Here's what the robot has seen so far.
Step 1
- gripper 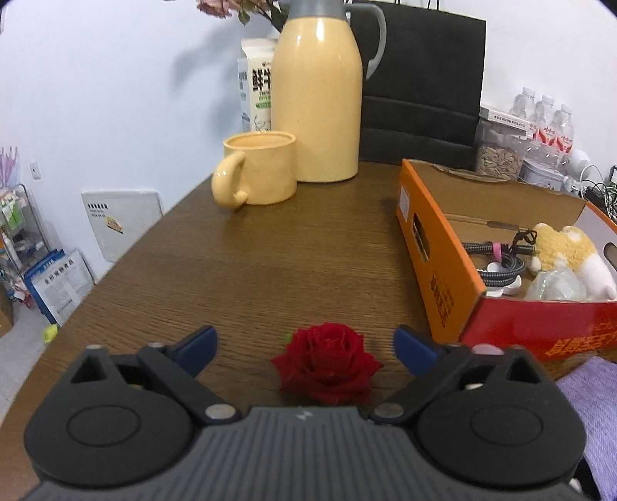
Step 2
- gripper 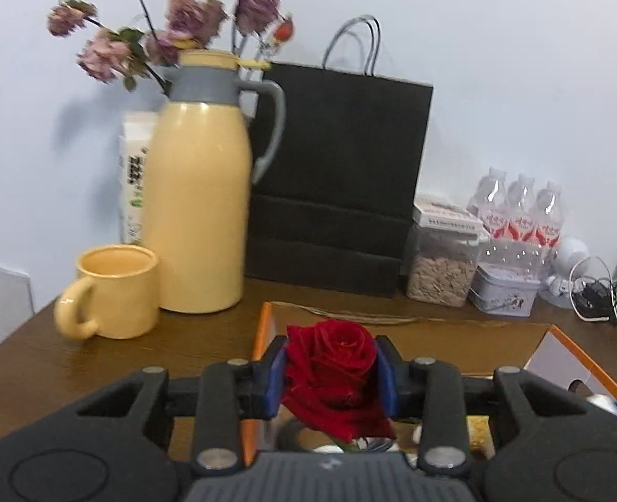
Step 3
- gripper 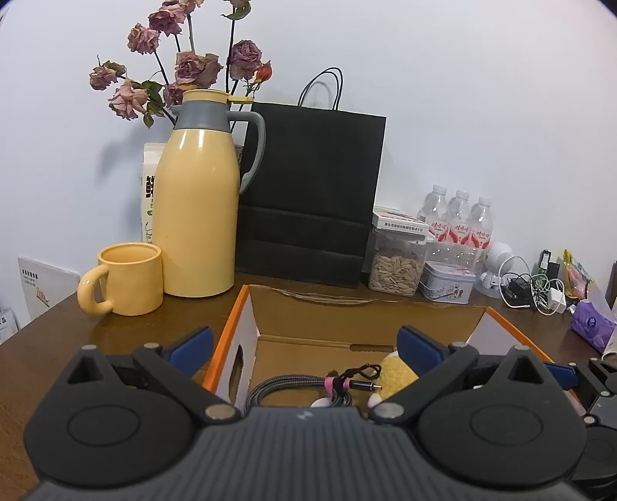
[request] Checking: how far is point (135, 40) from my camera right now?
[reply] Looks like 345mm.
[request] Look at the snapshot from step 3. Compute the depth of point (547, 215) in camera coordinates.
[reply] Maybe 593mm.
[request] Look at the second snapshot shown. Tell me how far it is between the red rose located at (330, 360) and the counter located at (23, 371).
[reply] Looks like 347mm.
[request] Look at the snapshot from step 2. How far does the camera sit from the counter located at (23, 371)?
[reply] Maybe 296mm.
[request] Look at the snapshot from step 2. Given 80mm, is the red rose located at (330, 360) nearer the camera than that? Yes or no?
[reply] no
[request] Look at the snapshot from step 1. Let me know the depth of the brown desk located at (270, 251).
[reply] It's about 281mm away.
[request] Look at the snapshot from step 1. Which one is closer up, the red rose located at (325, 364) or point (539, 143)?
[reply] The red rose located at (325, 364) is in front.
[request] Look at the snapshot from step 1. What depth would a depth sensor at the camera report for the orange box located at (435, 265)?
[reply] About 193mm from the camera.
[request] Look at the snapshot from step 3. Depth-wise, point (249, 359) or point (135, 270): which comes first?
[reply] Point (249, 359) is closer to the camera.
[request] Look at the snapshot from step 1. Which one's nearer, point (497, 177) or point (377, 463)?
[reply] Looks like point (377, 463).
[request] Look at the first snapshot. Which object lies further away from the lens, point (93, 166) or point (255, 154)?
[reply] Point (93, 166) is farther.
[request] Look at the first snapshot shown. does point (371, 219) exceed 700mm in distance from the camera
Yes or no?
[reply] no
